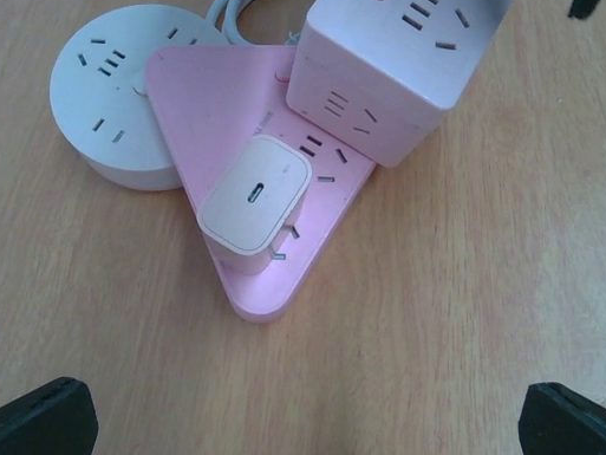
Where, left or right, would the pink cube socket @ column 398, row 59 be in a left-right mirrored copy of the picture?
Left
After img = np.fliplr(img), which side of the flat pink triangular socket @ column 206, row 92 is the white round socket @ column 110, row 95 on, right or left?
Right
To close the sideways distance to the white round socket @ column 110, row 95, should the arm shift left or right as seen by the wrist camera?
Left
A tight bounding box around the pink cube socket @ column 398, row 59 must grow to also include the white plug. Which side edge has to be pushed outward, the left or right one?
Left
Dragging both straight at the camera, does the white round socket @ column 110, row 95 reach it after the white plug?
Yes
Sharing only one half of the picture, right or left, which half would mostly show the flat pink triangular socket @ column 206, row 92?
Left
